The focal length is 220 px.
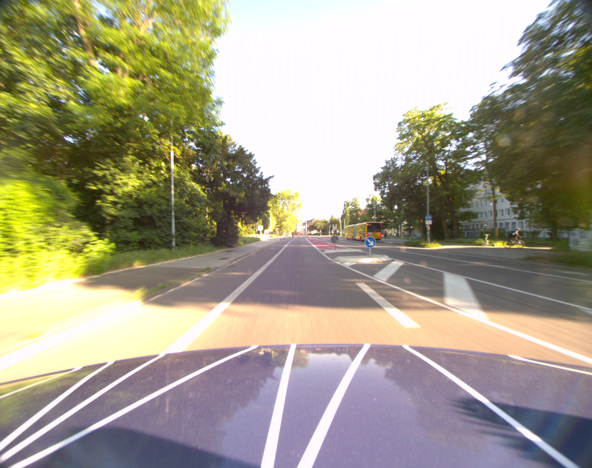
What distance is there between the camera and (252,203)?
63.6ft

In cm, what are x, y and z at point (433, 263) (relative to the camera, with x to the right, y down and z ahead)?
(699, 148, 1115)

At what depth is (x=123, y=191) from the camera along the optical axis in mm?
10960

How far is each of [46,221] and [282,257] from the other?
11.2 metres

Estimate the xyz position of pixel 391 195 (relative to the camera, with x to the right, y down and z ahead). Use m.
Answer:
(12.91, -5.21, 29.81)

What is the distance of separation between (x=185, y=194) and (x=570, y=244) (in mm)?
25642

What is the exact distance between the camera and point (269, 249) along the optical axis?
2301 cm

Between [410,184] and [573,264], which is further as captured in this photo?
[410,184]

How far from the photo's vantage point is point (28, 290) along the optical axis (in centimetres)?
576

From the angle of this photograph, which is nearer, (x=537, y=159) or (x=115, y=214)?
(x=537, y=159)

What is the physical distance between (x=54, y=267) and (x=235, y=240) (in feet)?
51.0

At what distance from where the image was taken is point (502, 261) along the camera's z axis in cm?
1217

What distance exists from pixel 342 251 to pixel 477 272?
28.4 ft

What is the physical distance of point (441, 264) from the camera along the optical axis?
1056 centimetres

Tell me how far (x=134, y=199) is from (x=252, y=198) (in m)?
8.83

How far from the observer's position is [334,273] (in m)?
8.88

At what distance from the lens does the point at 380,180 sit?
3076cm

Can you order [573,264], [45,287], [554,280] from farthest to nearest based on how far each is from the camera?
1. [573,264]
2. [554,280]
3. [45,287]

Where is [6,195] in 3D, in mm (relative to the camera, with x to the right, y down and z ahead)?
(-9178, -1213, 6818)

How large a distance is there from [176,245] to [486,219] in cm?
7284

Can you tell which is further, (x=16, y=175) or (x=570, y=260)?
(x=570, y=260)

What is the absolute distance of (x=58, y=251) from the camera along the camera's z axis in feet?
26.0

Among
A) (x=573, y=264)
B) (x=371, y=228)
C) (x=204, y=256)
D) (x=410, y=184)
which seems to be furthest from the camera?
(x=371, y=228)
